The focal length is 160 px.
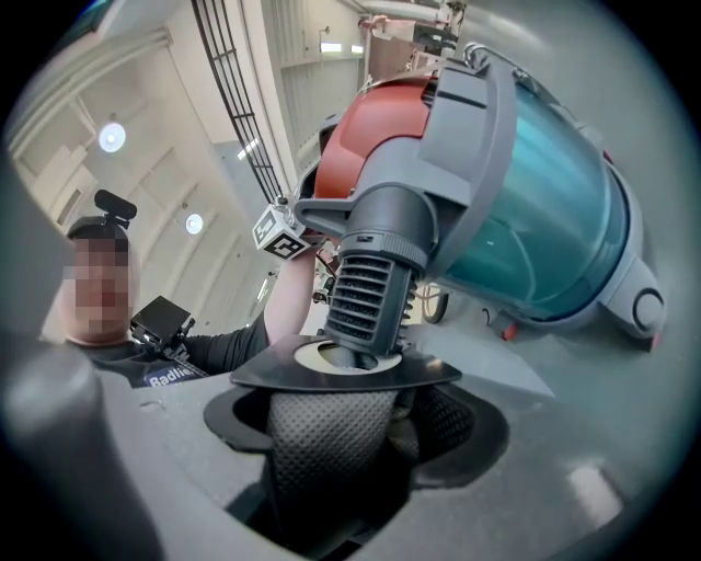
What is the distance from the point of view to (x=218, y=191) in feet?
12.90

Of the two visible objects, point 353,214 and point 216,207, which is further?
point 216,207

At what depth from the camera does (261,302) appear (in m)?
8.06

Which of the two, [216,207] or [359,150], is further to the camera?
[216,207]

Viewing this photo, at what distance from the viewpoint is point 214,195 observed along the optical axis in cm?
408.6

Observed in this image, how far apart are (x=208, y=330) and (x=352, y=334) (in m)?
8.32

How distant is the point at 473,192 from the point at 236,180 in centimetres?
648.6

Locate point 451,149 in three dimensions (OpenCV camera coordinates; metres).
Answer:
(0.066, -0.089, 0.083)

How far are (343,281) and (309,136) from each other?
492.7cm

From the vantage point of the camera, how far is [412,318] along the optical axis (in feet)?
3.36

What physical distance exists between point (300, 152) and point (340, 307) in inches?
169.14

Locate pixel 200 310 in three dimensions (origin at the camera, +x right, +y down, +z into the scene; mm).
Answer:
(-5913, 1071, 5057)

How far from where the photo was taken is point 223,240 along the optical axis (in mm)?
5462

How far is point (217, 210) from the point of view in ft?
15.71

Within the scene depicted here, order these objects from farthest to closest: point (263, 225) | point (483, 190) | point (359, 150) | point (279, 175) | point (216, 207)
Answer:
point (216, 207) > point (279, 175) > point (263, 225) > point (359, 150) > point (483, 190)

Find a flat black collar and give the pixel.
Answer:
(438, 374)

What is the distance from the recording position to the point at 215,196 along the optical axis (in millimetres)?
4131

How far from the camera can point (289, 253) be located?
0.29 metres
